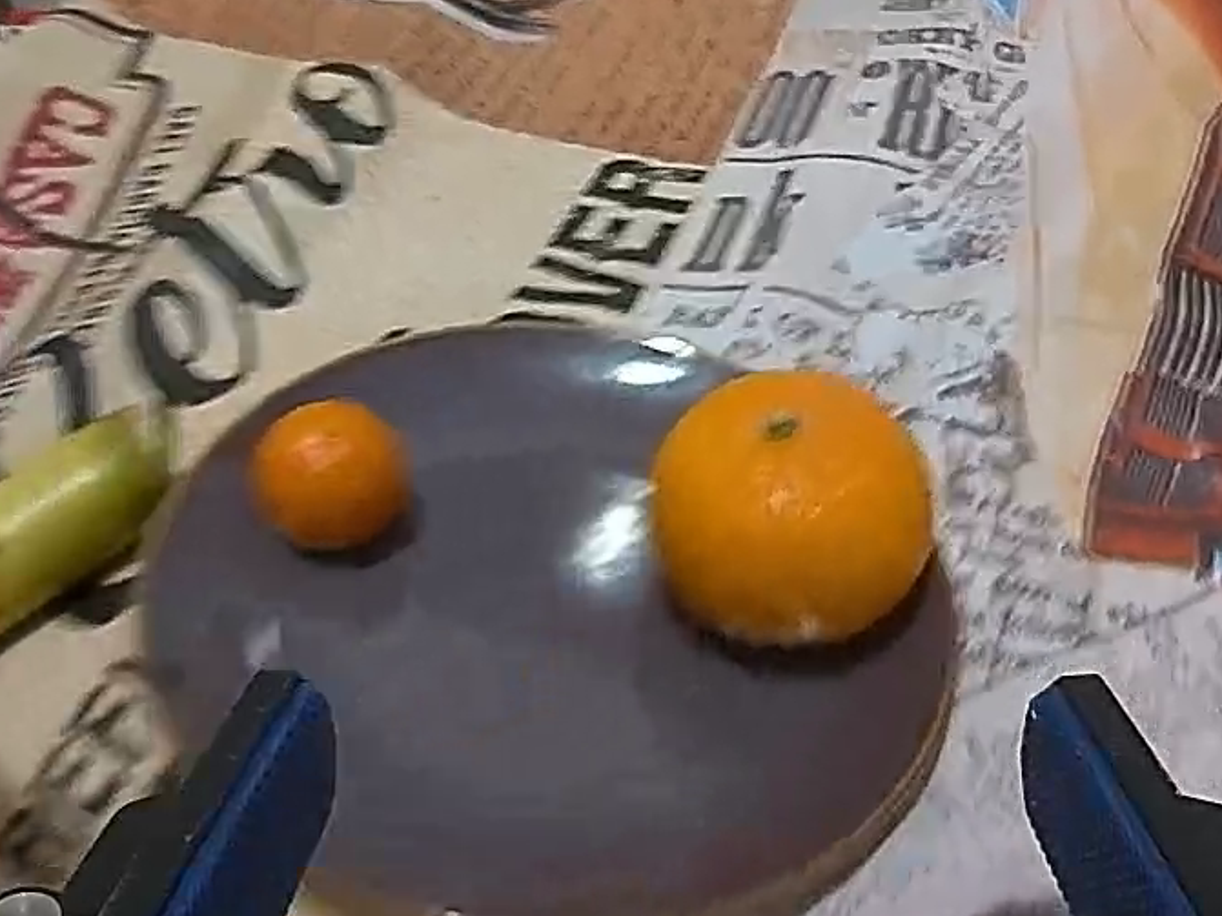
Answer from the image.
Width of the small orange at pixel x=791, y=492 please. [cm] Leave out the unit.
6.4
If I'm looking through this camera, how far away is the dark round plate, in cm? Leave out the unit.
23.7
